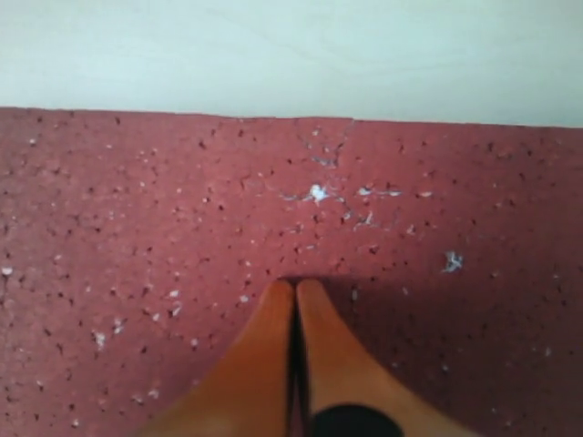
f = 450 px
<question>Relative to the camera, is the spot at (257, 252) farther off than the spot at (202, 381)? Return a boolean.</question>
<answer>True</answer>
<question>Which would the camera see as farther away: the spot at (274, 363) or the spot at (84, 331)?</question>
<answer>It's the spot at (84, 331).</answer>
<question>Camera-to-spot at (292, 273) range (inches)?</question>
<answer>4.7 inches.</answer>
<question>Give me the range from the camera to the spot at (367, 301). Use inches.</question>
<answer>Estimated at 4.7 inches.</answer>
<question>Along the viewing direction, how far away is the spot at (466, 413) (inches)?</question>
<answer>Maybe 4.5 inches.</answer>
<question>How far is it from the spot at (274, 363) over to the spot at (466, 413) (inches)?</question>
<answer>Somewhere around 2.5 inches.</answer>
